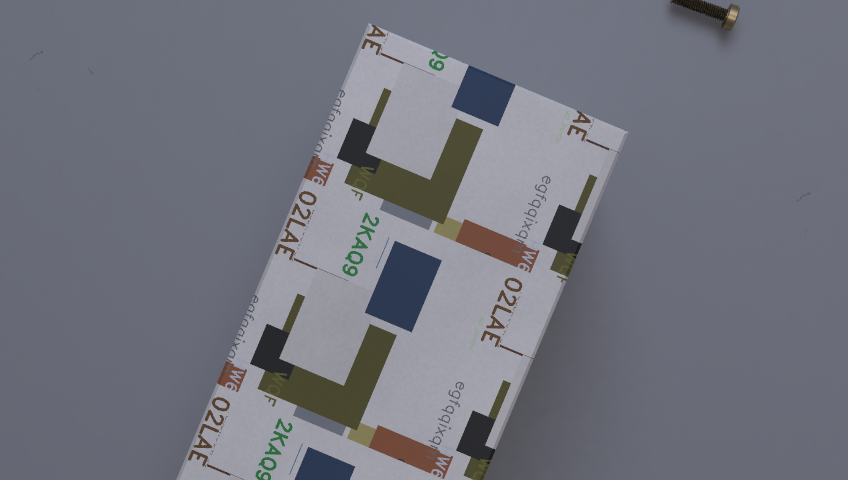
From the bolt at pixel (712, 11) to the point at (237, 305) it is 16.1 cm.
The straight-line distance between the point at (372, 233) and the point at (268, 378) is 4.2 cm.
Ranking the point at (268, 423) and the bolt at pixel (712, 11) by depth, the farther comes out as the bolt at pixel (712, 11).
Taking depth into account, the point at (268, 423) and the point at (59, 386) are 10.4 cm apart.
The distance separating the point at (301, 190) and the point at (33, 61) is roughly 12.2 cm.
